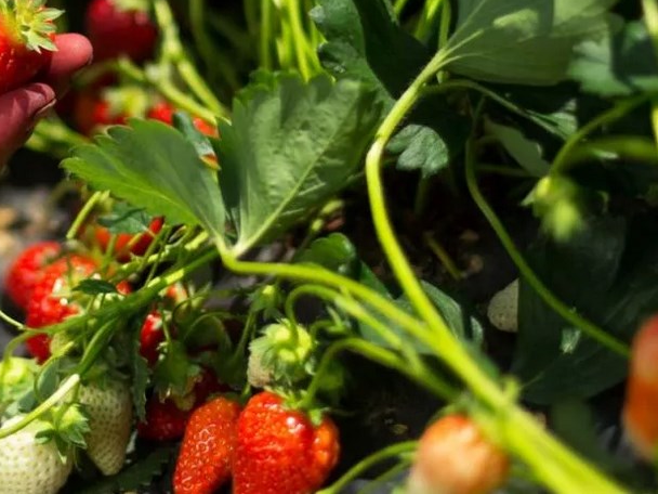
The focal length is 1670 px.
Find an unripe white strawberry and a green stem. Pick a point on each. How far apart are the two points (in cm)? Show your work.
Unripe white strawberry: at (107, 425), depth: about 55.3 cm
Green stem: at (526, 267), depth: about 50.1 cm
Gap in the image plane: about 13.7 cm
Depth gap = 55.3 - 50.1 = 5.2 cm
Distance = sqrt(gap in the image plane^2 + depth gap^2) = sqrt(13.7^2 + 5.2^2) = 14.7 cm
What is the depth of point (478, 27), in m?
0.503
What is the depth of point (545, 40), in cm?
48.5
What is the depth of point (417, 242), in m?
0.581
